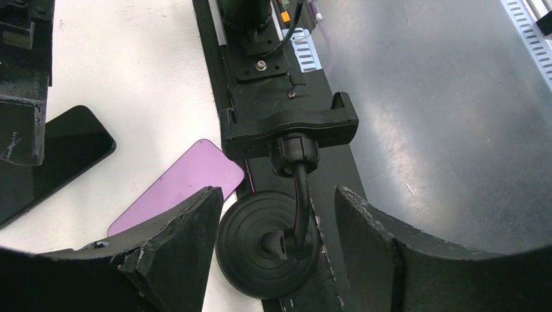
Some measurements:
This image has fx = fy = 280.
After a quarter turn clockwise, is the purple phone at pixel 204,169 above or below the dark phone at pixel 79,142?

below

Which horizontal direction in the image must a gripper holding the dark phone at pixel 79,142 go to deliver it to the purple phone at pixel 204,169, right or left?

right

